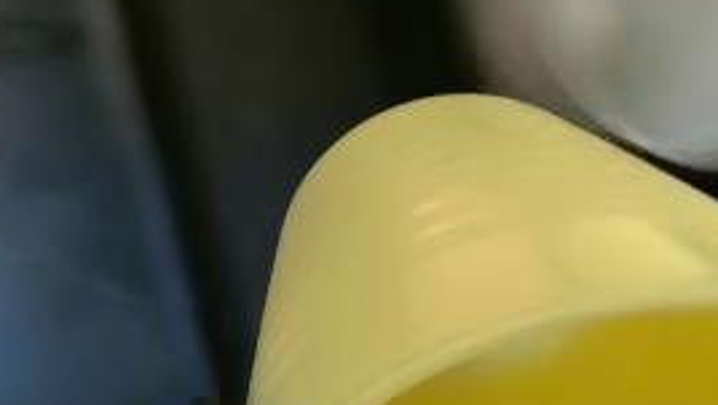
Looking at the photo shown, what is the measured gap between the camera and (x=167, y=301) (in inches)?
10.40

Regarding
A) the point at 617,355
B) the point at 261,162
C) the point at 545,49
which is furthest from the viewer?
the point at 261,162

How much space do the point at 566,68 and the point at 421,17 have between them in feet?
0.17

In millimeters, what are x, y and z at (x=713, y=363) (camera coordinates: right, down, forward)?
(47, 22, 127)

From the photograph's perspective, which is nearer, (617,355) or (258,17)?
(617,355)

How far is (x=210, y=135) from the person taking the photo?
0.835ft

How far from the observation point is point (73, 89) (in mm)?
246

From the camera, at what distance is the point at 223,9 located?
25.2cm

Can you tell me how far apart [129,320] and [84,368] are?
0.066ft

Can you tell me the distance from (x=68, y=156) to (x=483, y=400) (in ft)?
0.51

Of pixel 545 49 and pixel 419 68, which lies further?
pixel 419 68

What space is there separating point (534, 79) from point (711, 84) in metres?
0.04

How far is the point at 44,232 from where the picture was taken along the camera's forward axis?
24.7cm

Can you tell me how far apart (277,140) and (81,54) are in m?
0.06

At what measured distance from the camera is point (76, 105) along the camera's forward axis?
0.809ft

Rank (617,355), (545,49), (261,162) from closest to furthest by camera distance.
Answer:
(617,355) < (545,49) < (261,162)

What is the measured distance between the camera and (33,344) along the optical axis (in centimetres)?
25.0

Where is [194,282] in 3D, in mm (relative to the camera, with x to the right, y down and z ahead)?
(-51, 25, 263)

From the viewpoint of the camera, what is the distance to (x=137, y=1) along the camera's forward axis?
9.69 inches

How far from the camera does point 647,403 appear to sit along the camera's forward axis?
13.2 cm

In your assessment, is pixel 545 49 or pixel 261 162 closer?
pixel 545 49

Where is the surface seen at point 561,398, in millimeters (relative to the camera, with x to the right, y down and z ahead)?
(30, 29, 139)

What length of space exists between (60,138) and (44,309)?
0.05 m
